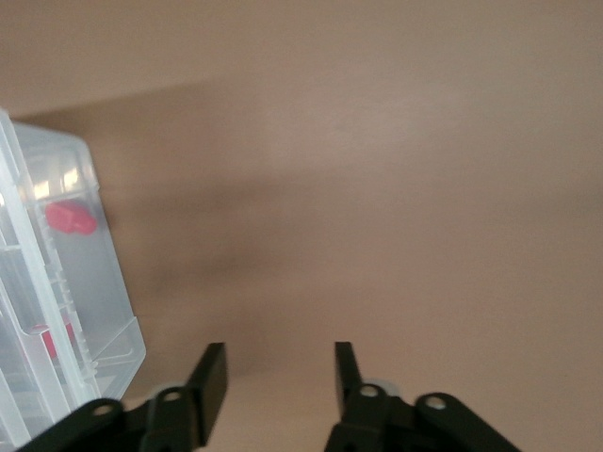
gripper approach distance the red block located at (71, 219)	30 centimetres.
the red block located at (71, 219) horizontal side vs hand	Left.
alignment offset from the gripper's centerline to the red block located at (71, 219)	Left: 28 centimetres; up: 4 centimetres.
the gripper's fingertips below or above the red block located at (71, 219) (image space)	Below.
